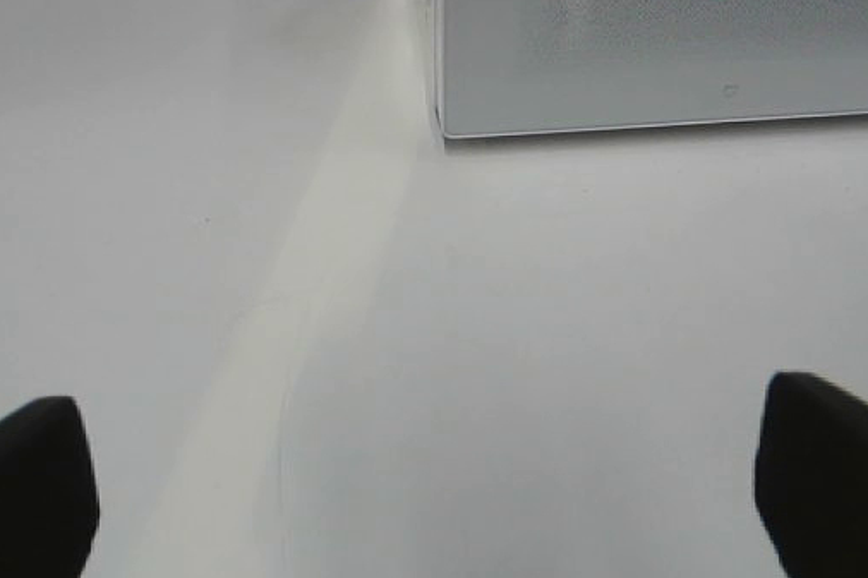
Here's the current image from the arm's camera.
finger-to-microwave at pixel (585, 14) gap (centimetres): 40.2
